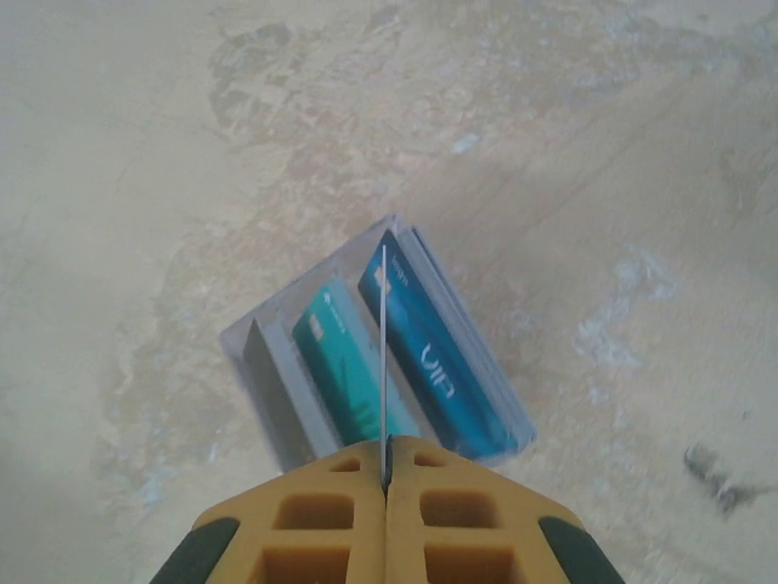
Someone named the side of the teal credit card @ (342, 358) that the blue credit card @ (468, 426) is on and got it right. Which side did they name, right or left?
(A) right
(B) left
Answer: (A)
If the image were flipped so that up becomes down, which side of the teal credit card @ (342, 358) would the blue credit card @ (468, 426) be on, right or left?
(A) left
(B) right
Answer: (B)
